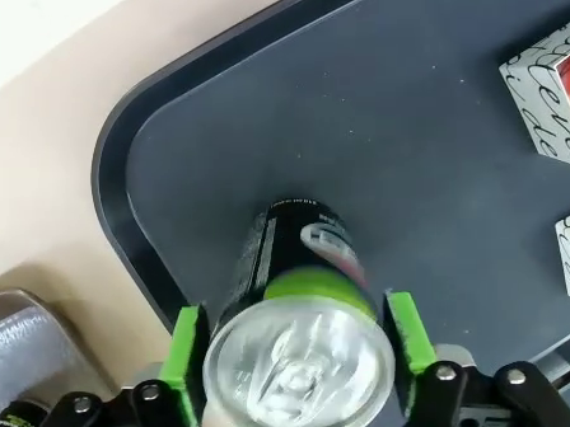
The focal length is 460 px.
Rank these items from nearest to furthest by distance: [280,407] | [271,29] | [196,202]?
[280,407] → [271,29] → [196,202]

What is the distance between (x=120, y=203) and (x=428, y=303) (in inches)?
6.75

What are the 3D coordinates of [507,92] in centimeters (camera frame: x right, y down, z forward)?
(11.2, -6.0, 20.7)

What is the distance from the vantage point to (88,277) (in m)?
0.240

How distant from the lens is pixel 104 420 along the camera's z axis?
0.095 metres

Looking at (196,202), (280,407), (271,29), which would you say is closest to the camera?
(280,407)

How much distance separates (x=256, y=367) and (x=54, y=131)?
0.560 ft

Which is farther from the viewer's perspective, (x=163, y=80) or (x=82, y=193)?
(x=82, y=193)

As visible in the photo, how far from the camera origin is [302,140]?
21.5cm

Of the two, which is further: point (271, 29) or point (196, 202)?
point (196, 202)

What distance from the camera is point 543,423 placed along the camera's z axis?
79 mm

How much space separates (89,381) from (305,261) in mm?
195

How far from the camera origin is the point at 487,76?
0.205 metres

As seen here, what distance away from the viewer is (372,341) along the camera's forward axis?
0.118 meters

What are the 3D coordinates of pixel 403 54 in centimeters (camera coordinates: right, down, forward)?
(5.6, -7.5, 20.3)

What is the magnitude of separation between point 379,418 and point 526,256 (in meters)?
0.132

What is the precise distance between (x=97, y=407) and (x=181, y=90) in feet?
0.499

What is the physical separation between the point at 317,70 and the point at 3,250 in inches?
8.06

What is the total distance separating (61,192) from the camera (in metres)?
0.226

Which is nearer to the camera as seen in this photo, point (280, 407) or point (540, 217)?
point (280, 407)

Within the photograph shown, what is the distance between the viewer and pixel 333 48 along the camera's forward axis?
0.202 m

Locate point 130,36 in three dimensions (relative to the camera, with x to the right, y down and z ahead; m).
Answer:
(-0.075, -0.086, 0.203)

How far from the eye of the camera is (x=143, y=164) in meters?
0.218
